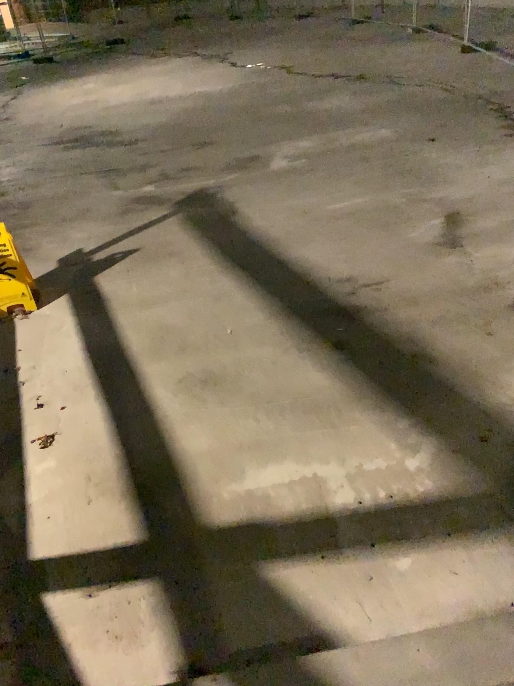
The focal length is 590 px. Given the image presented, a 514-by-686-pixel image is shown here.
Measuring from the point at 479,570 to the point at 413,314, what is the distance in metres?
1.81

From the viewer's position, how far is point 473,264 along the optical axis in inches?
164

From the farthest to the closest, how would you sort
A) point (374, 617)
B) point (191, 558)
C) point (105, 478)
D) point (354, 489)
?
point (105, 478)
point (354, 489)
point (191, 558)
point (374, 617)

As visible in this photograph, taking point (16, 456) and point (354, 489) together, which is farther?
point (16, 456)

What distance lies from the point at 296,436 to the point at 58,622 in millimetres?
1351

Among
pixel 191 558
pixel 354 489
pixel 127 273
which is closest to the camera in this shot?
pixel 191 558

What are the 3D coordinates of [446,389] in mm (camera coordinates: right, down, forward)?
(1014, 249, 3151)

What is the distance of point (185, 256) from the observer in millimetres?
4768

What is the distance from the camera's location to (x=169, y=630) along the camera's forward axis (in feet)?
7.24

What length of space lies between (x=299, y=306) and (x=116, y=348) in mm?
1245

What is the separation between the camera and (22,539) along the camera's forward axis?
2.63m

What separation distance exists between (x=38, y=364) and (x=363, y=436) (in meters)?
2.09

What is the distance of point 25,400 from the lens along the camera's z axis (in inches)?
135

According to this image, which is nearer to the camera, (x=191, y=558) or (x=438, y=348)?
(x=191, y=558)

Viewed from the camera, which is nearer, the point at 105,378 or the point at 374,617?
the point at 374,617

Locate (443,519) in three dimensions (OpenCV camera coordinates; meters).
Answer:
(0.79, 0.75, 2.50)

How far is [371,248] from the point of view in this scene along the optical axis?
4576mm

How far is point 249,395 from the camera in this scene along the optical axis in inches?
130

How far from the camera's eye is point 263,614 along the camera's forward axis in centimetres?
222

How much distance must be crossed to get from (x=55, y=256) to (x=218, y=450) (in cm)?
283

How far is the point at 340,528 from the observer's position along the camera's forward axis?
250cm

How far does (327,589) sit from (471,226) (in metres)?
3.36

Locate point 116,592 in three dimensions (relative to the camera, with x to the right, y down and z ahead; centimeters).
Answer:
(-57, 100, 237)
